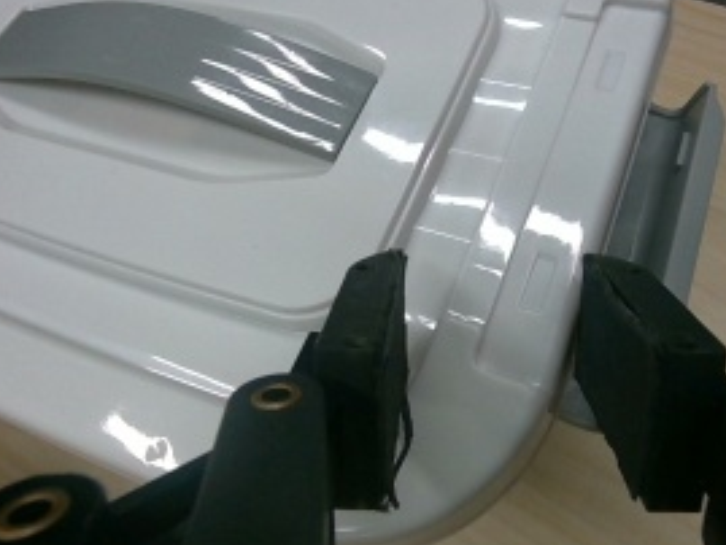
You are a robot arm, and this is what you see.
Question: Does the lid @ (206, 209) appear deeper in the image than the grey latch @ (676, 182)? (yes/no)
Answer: Yes

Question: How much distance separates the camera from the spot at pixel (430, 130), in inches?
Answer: The spot at pixel (430, 130) sits about 5.0 in away.

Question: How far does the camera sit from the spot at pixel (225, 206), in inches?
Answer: I'd estimate 5.3 in.

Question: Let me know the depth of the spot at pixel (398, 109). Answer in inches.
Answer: About 5.3 in.

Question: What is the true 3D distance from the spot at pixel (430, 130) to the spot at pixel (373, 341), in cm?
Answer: 7.2 cm or so.

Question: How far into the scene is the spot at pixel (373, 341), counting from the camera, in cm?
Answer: 6.9 cm.

